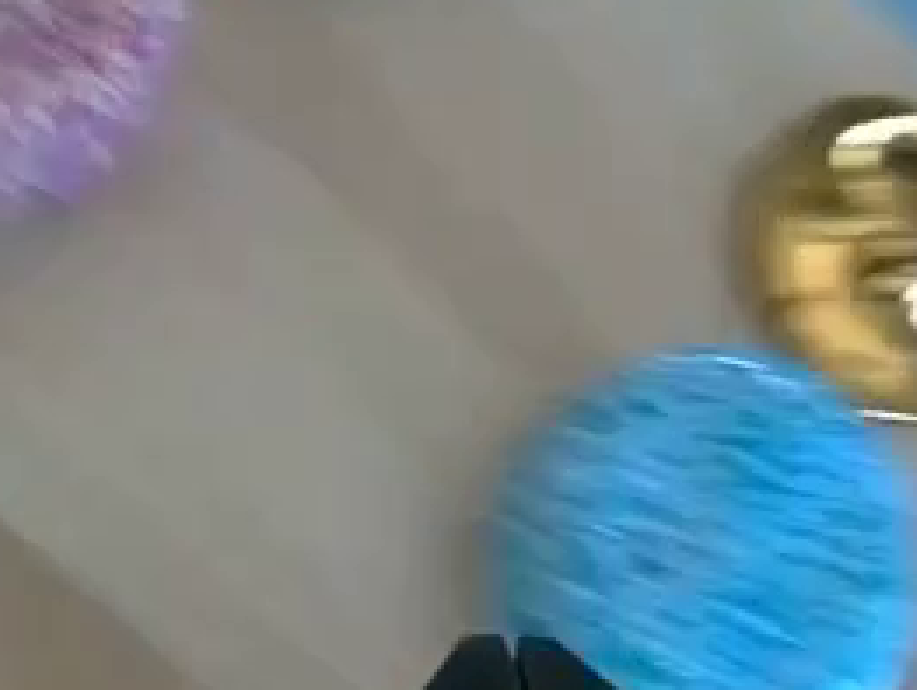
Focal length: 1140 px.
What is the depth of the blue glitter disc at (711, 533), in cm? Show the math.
Physical size: about 6.4 cm
Endpoints: (547, 428), (909, 660)
Size in the image = sqrt((909 - 547)^2 + (660 - 428)^2) = 430 px
Depth = focal length * physical size / size in the image = 1140 * 6.4 / 430 = 17.0 cm
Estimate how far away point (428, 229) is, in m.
0.195
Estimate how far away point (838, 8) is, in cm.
22.7
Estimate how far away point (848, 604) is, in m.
0.166
